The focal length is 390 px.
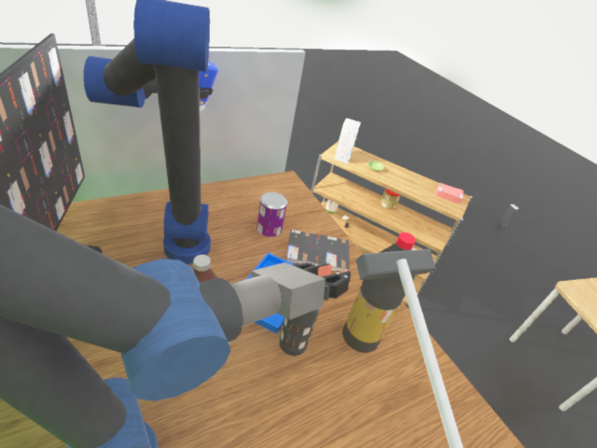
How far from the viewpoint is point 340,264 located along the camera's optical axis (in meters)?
1.052

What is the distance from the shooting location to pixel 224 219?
3.716ft

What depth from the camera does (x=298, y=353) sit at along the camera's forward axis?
0.834m

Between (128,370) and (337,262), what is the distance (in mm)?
745

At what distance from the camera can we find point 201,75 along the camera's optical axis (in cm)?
102.4

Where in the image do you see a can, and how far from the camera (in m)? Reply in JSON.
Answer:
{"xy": [271, 214], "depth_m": 1.051}

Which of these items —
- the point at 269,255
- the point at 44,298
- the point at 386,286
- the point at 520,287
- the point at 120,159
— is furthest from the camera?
the point at 520,287

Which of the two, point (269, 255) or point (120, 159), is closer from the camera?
point (269, 255)

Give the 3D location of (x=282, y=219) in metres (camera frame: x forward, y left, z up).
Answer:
(1.083, 0.045, 0.012)

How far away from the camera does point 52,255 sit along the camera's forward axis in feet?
0.965

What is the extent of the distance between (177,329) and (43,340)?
124mm

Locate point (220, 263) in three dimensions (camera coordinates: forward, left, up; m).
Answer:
(1.001, 0.200, -0.102)

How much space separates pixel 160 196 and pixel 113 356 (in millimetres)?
524

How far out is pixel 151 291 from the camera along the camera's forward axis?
0.362m

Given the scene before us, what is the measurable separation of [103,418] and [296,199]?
0.886 m

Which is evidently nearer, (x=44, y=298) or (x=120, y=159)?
(x=44, y=298)

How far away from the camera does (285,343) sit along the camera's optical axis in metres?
0.820

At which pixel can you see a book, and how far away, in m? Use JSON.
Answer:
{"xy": [318, 250], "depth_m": 1.079}

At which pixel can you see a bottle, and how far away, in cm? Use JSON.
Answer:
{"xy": [376, 305], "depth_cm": 77.2}

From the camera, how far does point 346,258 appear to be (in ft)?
3.528
